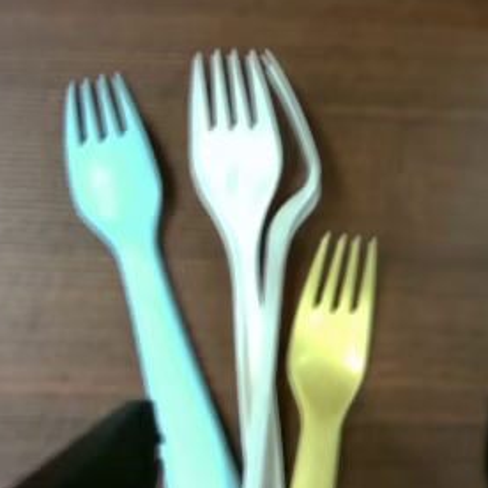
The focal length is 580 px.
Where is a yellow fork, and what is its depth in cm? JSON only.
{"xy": [329, 345], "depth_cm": 18.5}
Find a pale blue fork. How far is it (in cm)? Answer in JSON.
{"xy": [108, 154], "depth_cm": 17.5}
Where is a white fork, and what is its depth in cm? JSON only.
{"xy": [236, 142], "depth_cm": 17.6}
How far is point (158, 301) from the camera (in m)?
0.179
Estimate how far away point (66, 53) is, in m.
0.187
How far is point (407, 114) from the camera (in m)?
0.204
